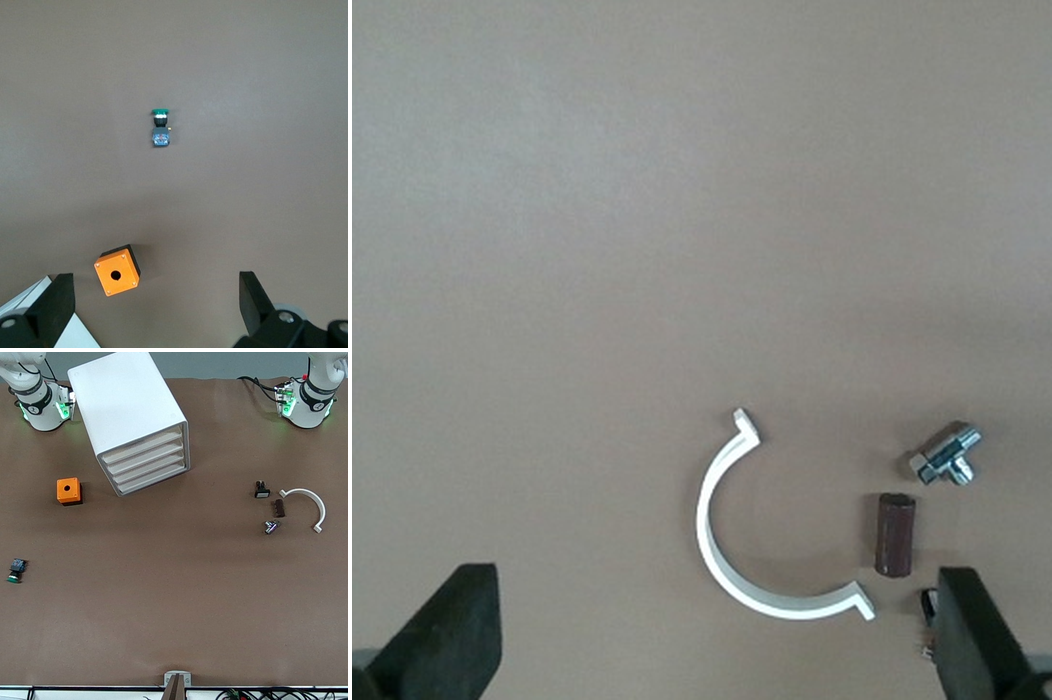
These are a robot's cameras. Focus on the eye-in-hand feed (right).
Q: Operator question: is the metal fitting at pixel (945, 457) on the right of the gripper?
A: yes
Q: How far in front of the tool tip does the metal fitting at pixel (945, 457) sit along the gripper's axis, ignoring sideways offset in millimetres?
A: 415 millimetres or so.
